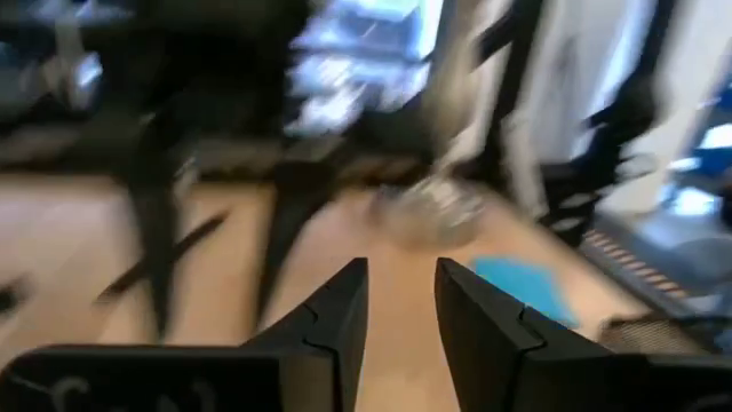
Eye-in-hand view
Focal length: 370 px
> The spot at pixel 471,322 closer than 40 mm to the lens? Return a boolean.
False
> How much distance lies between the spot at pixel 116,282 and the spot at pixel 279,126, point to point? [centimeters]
~20.6 cm.
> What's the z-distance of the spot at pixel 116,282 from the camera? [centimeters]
~27.2 cm.
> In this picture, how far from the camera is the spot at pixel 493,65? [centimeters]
~50.0 cm.
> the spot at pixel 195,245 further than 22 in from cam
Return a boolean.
False
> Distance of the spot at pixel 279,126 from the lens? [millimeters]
~161 mm.
